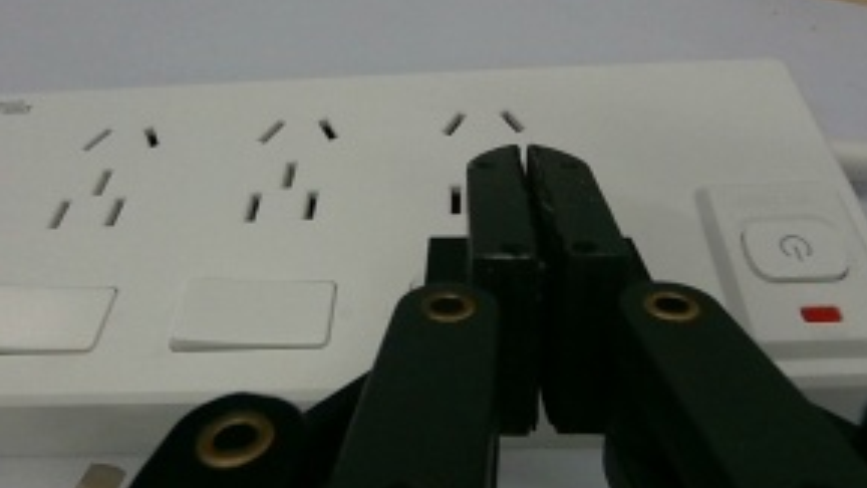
Question: Suppose the white power strip located at (146, 251) leans over sideways onto the power button located at (793, 245). Which side of the white power strip located at (146, 251) should be propped, right or left, camera's view?
Answer: right

Question: To drag a cursor across this photo from the power button located at (793, 245) to the white power strip located at (146, 251), which way would you move the mouse, right or left?
Answer: left

